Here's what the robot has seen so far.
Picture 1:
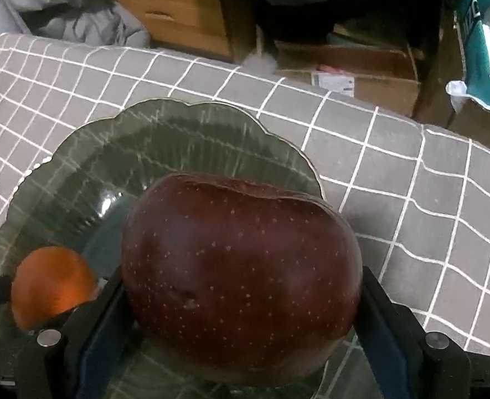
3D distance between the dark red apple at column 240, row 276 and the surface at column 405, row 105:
59.0 cm.
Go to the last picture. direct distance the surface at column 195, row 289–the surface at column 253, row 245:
1.8 cm.
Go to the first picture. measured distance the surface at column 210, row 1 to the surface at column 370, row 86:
37.5 cm.
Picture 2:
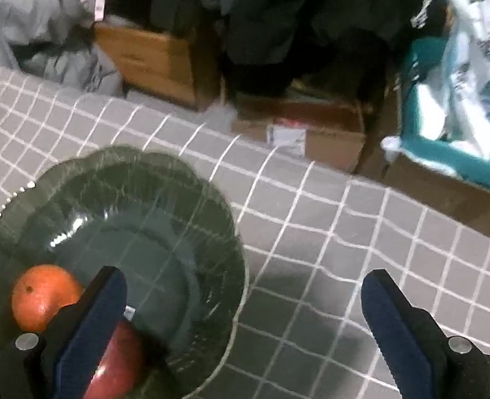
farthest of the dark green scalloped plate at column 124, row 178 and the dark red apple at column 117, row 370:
The dark green scalloped plate.
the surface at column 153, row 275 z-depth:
28.5 cm.
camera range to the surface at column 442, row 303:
26.0 cm.
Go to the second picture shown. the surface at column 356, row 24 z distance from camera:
48.2 cm.
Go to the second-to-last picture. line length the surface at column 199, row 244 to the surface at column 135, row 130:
21.6 cm.
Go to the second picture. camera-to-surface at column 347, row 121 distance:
69.8 cm.
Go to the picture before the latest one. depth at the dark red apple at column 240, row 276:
7.9 cm.
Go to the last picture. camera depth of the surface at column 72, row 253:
29.2 cm.
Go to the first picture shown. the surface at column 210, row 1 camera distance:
63.2 cm.
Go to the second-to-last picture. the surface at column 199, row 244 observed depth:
8.2 cm.
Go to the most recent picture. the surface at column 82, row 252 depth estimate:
29.4 cm.
